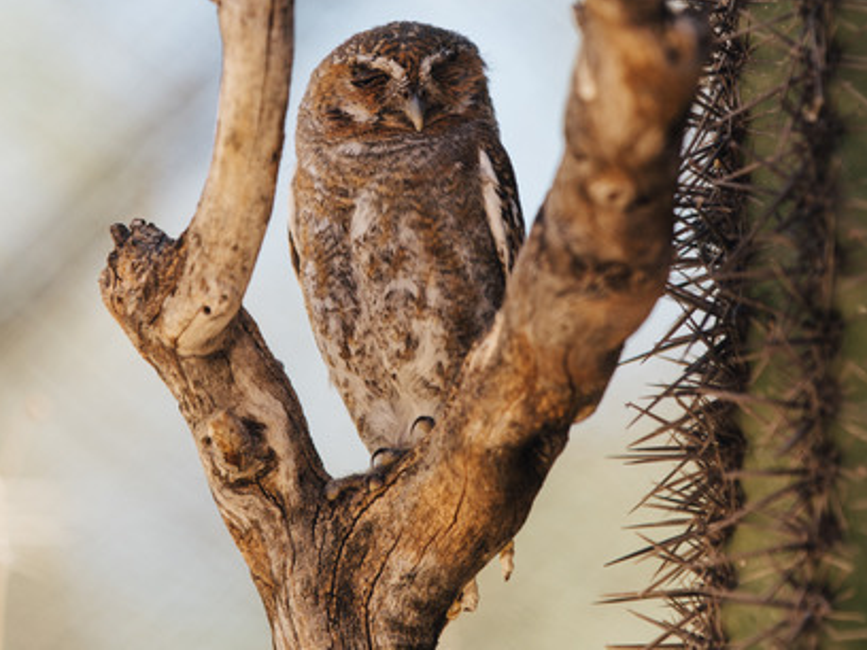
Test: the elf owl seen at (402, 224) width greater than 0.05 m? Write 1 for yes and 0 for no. 1
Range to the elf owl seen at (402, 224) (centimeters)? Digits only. 55.0
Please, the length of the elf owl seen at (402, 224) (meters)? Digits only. 0.125
